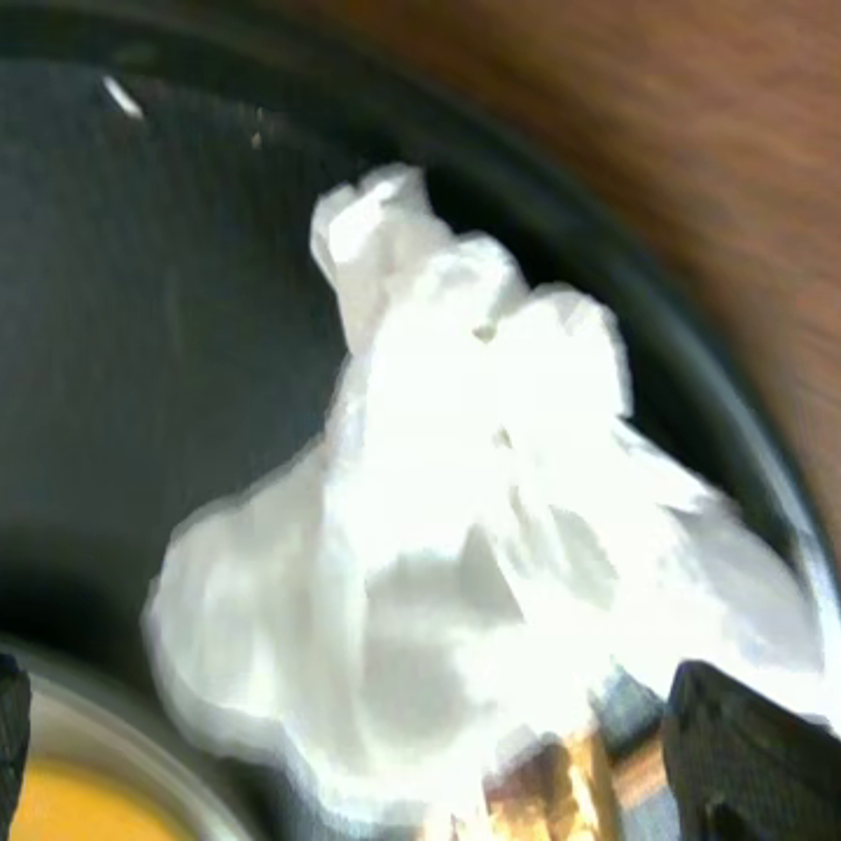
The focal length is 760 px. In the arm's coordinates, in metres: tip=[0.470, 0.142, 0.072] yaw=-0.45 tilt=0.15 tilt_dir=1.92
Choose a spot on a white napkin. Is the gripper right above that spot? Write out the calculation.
White napkin: at (480, 552)
Spot straight below the gripper: (360, 578)
Error right in the picture: about 0.020 m
Error up in the picture: about 0.003 m
Picture right, in the arm's axes = (cos(yaw), sin(yaw)) = (cos(-0.45), sin(-0.45)) = (0.900, -0.435)
Picture up, in the arm's axes = (-sin(yaw), cos(yaw)) = (0.435, 0.900)
Move = error right * picture right + error up * picture up = 0.020 * (0.900, -0.435) + 0.003 * (0.435, 0.900) = (0.019, -0.006) m
Target = tip + move = (0.470, 0.142) + (0.019, -0.006) = (0.489, 0.136) m
Distance to move = sqrt(0.019^2 + (-0.006)^2) = 0.01992 m
Lined up (within 0.02 m)? 0.01992 < 0.02, so yes
